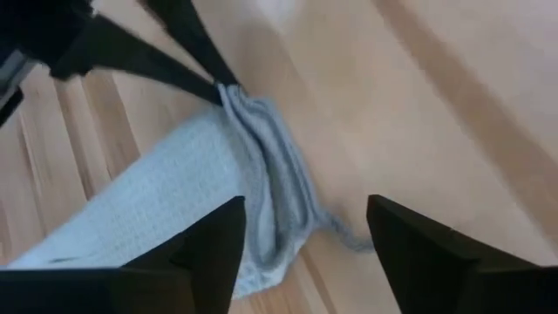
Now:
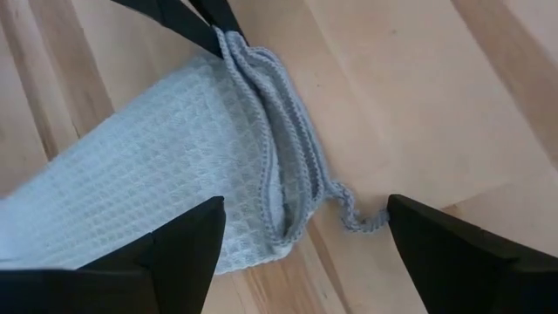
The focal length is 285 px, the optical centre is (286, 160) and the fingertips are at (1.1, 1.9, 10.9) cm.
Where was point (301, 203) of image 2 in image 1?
[289, 232]
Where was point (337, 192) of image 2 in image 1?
[326, 220]
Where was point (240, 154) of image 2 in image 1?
[244, 189]
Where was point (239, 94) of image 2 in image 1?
[240, 137]
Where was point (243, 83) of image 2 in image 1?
[242, 128]
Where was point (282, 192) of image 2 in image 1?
[274, 224]
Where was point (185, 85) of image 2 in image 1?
[196, 131]
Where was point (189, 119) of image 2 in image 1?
[200, 160]
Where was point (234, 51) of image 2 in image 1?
[234, 101]
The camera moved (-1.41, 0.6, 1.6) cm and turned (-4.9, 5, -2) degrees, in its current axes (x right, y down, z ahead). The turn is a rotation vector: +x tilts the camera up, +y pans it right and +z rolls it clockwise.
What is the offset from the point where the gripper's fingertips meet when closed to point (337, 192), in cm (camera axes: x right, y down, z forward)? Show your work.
Same point in image 1: (326, 220)
Lens distortion: small
Without the rotation = (326, 220) rotated by (4.9, -5, 2) degrees = (299, 195)
Shift in x = 299 - 337 = -38 px
Pixels from centre = 299 - 286 = 13 px
Depth = (focal length · move right - pixels from centre · move ahead) / shift = (285 · (-1.41) - 13 · 1.6) / (-38) = (-401.85 - 20.8) / (-38) = -422.65 / (-38) = 11.1 cm
Right of the camera = (x - centre x) · depth / focal length = (337 - 286) · 11.1 / 285 = 2.0 cm
Down from the camera = (y - centre y) · depth / focal length = (192 - 160) · 11.1 / 285 = 1.2 cm
From the fingertips = (right, down, depth) - fingertips = (2.0, 1.2, 11.1) - (1.1, 1.9, 10.9) = (0.9, -0.7, 0.2) cm
If I closed now, would that point be between the fingertips? yes
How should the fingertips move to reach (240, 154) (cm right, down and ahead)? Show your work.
Same point in image 1: (244, 189)
Lens distortion: small
Without the rotation = (244, 189) rotated by (4.9, -5, 2) degrees = (218, 163)
Shift in x = 218 - 240 = -22 px
Pixels from centre = 218 - 286 = -68 px
Depth = (focal length · move right - pixels from centre · move ahead) / shift = (285 · (-1.41) - (-68) · 1.6) / (-22) = (-401.85 - (-108.8)) / (-22) = -293.05 / (-22) = 13.3 cm
Right of the camera = (x - centre x) · depth / focal length = (240 - 286) · 13.3 / 285 = -2.1 cm
Down from the camera = (y - centre y) · depth / focal length = (154 - 160) · 13.3 / 285 = -0.3 cm
From the fingertips = (right, down, depth) - fingertips = (-2.1, -0.3, 13.3) - (1.1, 1.9, 10.9) = (-3.2, -2.2, 2.4) cm
If I closed now, would that point be between the fingertips? no
